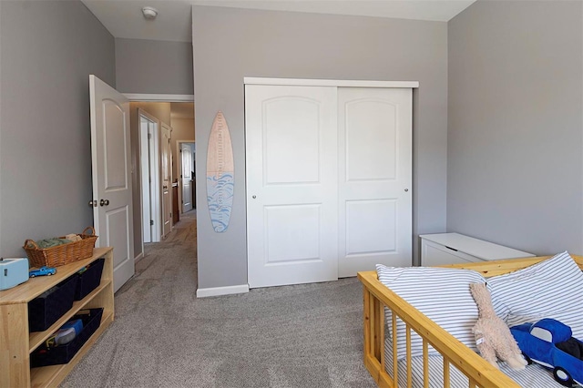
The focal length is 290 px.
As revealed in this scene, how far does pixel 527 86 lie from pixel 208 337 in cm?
281

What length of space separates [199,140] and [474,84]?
246 centimetres

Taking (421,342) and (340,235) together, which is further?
(340,235)

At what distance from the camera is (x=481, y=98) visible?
2516 mm

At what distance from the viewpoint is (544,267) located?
5.31 feet

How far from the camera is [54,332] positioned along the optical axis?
163cm

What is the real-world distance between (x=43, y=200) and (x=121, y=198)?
90 cm

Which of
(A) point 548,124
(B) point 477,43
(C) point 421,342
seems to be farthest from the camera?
(B) point 477,43

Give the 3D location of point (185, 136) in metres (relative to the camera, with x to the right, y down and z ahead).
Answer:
(-2.78, -1.52, 7.72)

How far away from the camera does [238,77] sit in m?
2.58

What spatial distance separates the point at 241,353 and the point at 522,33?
290 centimetres

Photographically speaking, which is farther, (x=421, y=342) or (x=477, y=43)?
(x=477, y=43)

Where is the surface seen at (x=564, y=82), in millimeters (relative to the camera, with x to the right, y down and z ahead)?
(1718, -702, 1854)

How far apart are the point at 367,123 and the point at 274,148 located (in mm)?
974

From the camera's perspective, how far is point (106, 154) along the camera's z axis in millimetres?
2510

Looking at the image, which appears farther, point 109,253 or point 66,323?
point 109,253

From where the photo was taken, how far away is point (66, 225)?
7.23 feet

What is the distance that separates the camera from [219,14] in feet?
8.27

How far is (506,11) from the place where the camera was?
2234 millimetres

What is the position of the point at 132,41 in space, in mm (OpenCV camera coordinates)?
(-1668, -1601, 3092)

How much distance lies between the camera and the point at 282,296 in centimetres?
256

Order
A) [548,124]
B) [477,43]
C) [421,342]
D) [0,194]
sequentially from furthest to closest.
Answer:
[477,43], [548,124], [0,194], [421,342]

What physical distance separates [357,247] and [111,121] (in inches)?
102
